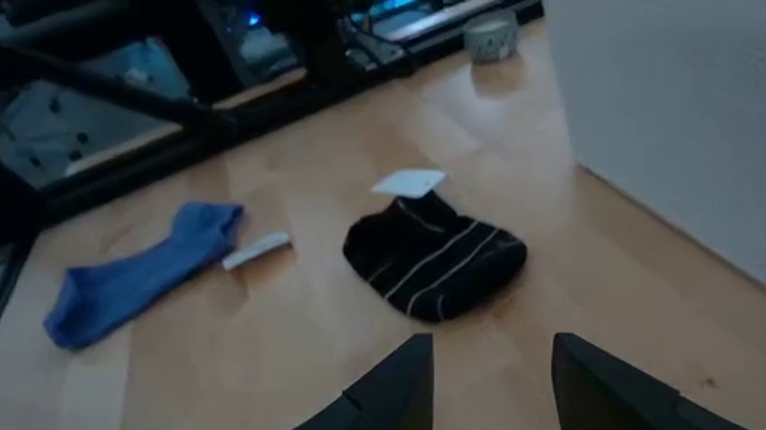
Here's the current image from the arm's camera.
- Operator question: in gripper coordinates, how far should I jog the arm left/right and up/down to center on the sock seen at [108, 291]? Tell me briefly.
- Move 0.276 metres to the left and 0.092 metres down.
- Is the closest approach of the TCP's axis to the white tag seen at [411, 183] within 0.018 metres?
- No.
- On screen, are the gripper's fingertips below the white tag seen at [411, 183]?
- Yes.
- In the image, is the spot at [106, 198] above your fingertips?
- Yes.
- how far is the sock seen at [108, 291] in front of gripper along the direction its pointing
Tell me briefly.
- About 0.247 metres.
